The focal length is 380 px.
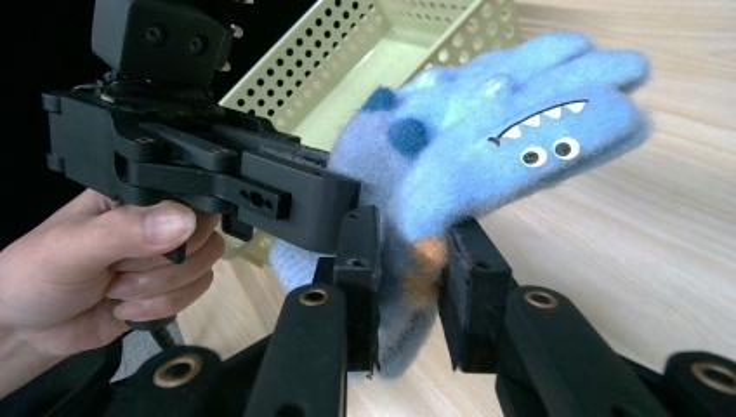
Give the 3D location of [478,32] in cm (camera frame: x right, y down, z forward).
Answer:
(8.0, -12.8, 27.2)

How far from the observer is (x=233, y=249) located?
0.27m

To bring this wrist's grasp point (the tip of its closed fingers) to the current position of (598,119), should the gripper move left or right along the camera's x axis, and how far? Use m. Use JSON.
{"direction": "right", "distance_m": 0.041}

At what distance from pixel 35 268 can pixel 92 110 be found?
0.07 meters

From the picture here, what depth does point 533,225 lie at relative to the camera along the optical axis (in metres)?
0.24

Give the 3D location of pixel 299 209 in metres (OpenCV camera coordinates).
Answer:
(-0.017, 0.000, 0.096)

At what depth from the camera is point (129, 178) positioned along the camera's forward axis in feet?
0.40

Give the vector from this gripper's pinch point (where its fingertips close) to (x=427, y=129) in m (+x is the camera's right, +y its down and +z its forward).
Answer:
(0.007, -0.027, -0.013)

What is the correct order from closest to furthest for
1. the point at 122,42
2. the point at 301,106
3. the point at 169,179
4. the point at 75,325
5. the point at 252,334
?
the point at 169,179
the point at 122,42
the point at 75,325
the point at 252,334
the point at 301,106

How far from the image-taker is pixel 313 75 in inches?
16.83

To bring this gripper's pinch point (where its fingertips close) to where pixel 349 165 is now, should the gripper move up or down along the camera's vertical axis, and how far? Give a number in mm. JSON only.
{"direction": "up", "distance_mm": 19}

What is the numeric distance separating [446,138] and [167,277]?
0.15 m

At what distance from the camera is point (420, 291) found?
0.09m

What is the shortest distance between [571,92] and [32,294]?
0.20m

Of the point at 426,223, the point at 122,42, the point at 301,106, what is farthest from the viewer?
the point at 301,106

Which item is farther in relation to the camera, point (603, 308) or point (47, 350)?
point (603, 308)

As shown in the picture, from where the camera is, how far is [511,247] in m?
0.24

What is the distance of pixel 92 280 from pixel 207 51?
0.369 feet

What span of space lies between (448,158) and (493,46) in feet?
0.79

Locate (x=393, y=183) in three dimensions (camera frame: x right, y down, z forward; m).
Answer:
(0.007, -0.007, 0.099)

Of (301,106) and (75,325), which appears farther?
(301,106)

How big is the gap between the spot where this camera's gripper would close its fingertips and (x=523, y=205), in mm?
169

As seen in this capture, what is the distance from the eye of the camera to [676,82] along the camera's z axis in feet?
0.79

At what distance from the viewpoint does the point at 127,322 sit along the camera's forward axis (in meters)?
0.19

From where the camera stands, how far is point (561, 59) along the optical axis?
9.8cm

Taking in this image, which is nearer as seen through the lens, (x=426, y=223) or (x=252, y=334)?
(x=426, y=223)

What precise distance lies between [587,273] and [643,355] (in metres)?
0.05
